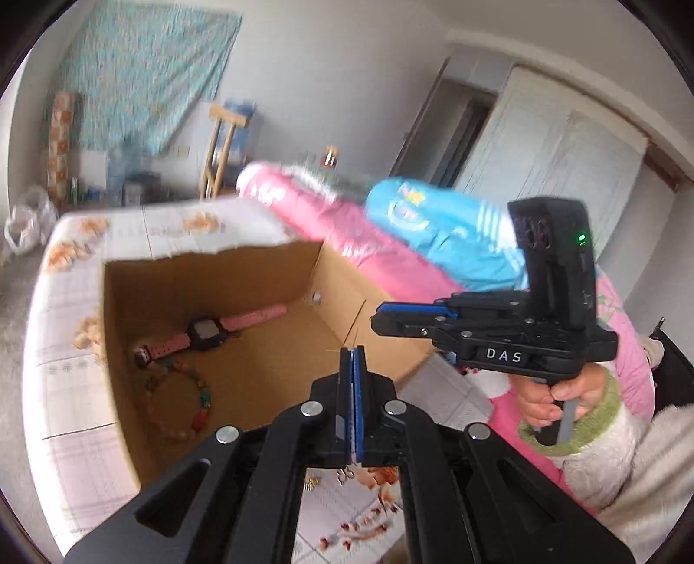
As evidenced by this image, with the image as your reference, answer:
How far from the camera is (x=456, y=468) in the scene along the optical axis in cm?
6.0

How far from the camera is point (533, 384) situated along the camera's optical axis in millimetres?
153

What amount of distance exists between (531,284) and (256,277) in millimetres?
310

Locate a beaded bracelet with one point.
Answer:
[178,404]

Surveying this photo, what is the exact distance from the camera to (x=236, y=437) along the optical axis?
0.209 ft

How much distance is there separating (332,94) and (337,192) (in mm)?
1716

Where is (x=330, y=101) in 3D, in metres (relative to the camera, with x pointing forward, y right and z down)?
(1.894, -0.152, -1.665)

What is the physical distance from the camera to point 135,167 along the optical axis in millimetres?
1221

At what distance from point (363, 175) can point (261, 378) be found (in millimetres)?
1056

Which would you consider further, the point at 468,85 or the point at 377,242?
the point at 468,85

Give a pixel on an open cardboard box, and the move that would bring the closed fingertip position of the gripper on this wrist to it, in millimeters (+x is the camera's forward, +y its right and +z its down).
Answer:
[217, 269], offset (157, -154, -62)

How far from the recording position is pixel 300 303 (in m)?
0.427

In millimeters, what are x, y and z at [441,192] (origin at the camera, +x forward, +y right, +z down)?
(878, 341, -363)

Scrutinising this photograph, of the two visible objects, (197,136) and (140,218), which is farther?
(197,136)

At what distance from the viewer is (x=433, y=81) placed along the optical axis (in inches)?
87.39

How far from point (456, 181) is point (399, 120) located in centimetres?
91.7

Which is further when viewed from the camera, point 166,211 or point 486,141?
point 486,141

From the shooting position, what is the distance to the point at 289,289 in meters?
0.401

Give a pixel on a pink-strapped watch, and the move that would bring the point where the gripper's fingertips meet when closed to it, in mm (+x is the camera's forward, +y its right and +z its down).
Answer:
(208,334), offset (158, -168, 16)

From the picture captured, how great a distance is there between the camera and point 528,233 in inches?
5.82
